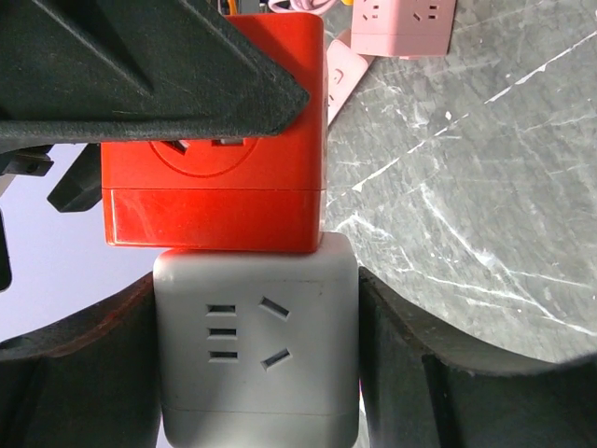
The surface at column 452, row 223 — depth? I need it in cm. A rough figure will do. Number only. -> 36
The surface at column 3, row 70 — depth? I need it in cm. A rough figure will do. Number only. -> 9
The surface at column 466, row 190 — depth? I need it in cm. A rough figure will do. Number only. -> 34
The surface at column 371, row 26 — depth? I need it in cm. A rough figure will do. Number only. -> 32
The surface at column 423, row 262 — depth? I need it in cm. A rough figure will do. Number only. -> 40
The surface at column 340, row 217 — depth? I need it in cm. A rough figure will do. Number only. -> 54
